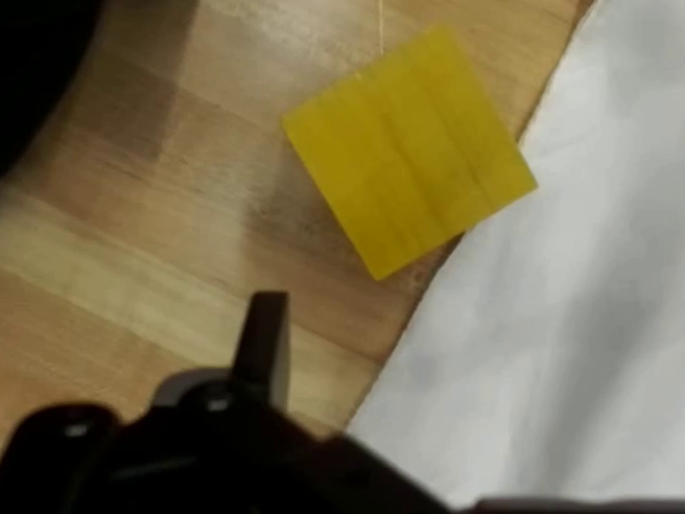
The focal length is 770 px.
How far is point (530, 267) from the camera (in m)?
0.252
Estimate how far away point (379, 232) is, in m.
0.200
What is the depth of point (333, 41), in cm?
24.1
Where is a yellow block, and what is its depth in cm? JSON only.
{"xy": [401, 139], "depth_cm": 19.6}
